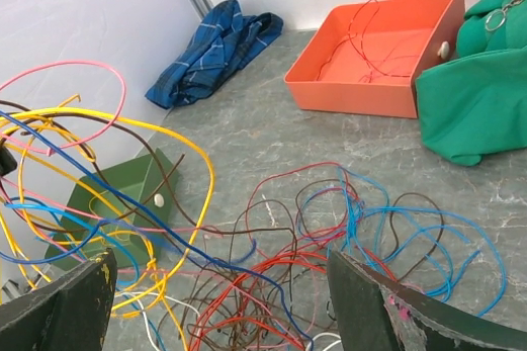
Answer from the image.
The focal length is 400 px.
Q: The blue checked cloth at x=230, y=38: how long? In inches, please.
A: 10.4 inches end to end.
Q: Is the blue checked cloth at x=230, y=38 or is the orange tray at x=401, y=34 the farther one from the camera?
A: The blue checked cloth is the farther one.
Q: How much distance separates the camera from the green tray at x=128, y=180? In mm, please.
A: Maybe 735 millimeters.
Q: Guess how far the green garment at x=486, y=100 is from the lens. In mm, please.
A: It's about 411 millimeters away.
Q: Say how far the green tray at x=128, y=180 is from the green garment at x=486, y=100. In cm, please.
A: Looks like 56.1 centimeters.
